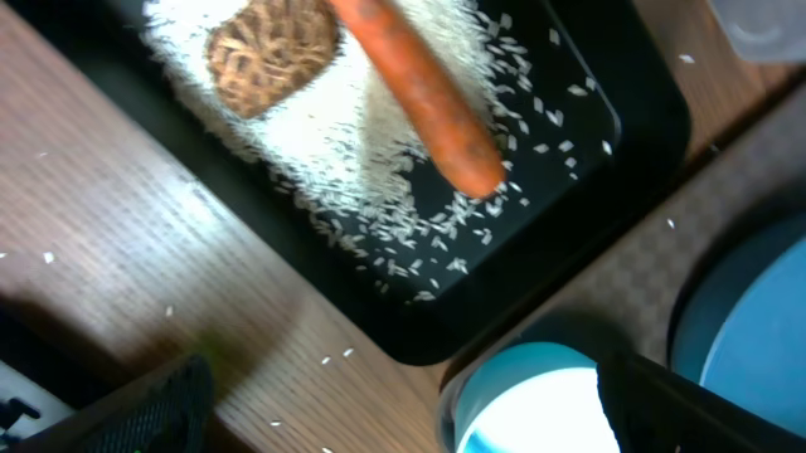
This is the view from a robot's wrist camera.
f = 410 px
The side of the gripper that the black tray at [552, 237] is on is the right.
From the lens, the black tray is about 22.3 centimeters away.
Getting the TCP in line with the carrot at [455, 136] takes 2.3 centimeters to the right and 2.7 centimeters up.
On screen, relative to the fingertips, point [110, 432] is lower.
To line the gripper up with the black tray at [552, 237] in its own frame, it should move 8.0 centimeters to the right and 3.1 centimeters down.
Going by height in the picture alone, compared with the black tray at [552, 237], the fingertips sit lower.
